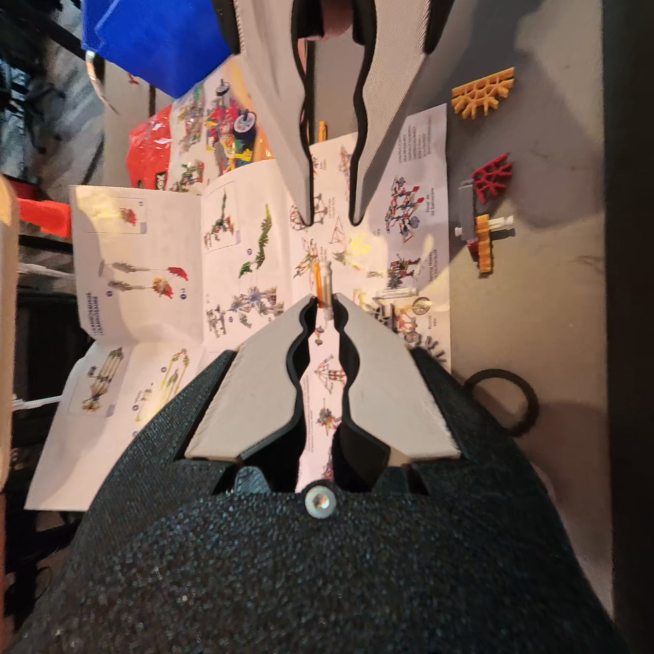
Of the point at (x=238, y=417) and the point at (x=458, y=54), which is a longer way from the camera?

the point at (x=458, y=54)

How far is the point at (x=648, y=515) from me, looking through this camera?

14.0 centimeters

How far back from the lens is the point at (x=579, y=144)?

16.8 centimeters

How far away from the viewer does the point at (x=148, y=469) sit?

6.0 centimeters

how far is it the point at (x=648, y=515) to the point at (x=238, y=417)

21.3 centimeters

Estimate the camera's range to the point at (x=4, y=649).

109.8 centimeters

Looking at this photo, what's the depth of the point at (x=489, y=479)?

5.8 centimeters

